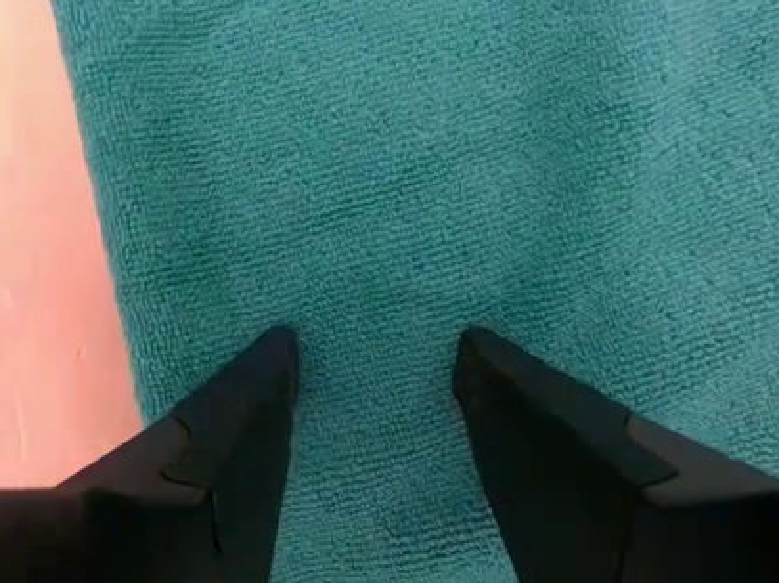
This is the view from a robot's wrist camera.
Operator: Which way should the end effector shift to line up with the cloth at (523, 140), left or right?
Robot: right
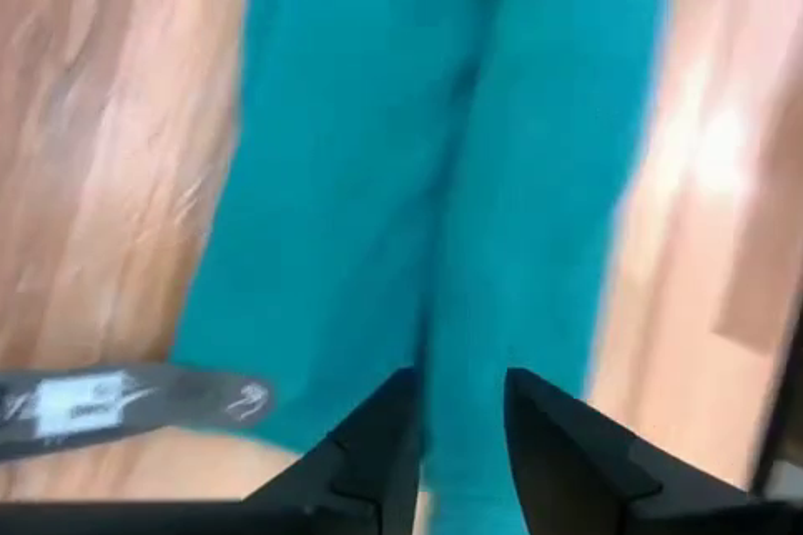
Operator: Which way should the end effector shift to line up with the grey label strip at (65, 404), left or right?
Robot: left
